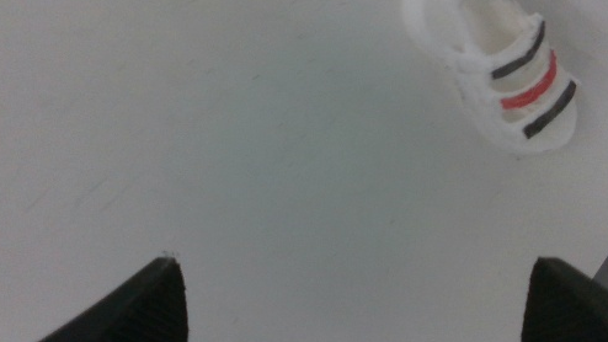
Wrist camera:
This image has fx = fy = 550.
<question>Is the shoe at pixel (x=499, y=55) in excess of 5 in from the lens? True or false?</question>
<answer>true</answer>
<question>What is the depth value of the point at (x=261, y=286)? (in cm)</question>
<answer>About 31.8 cm.</answer>
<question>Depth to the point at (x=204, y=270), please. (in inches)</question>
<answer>12.2 in, roughly.</answer>
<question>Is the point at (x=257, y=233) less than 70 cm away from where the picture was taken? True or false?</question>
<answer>true</answer>
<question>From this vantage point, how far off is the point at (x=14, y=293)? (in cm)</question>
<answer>Roughly 29.5 cm.</answer>
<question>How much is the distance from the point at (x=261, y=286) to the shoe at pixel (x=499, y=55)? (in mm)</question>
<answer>Roughly 177 mm in a straight line.</answer>
